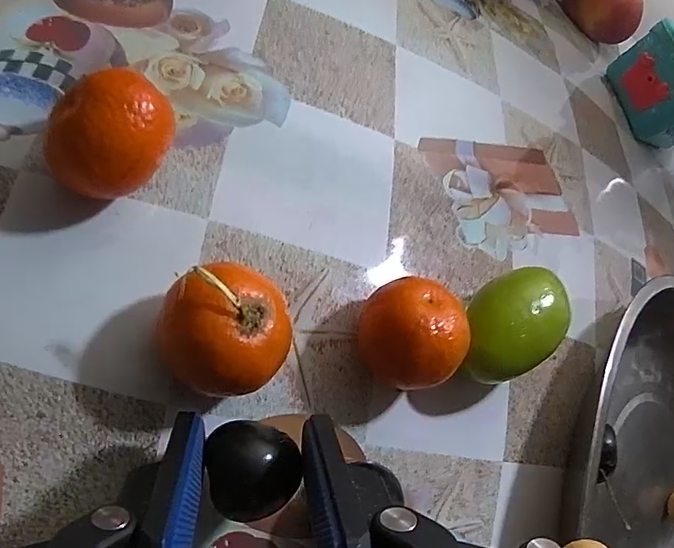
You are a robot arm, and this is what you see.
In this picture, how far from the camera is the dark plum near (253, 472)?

Close to 111 mm.

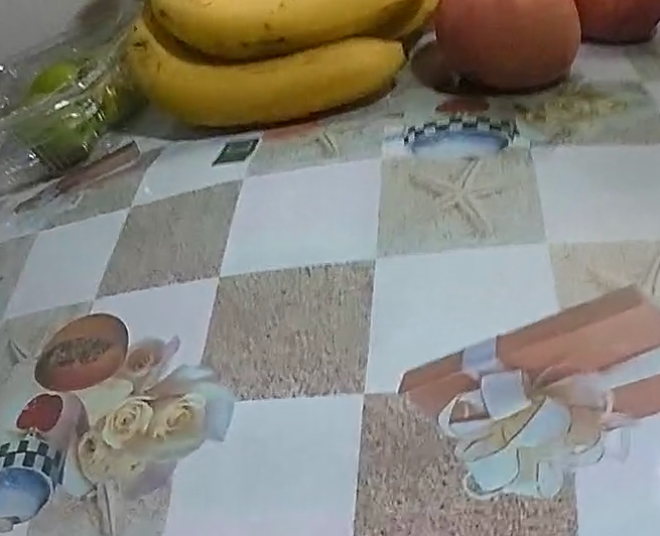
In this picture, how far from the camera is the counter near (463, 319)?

Close to 214 mm.

